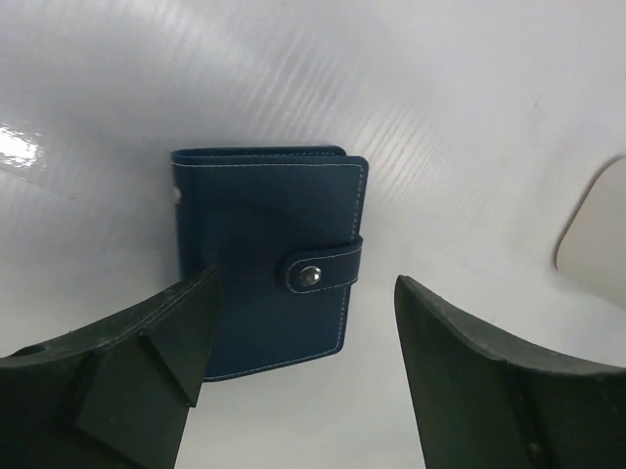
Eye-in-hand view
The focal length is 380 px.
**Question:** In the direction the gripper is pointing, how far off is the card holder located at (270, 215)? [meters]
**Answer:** 0.024 meters

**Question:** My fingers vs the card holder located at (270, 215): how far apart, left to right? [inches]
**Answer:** left by 0.6 inches

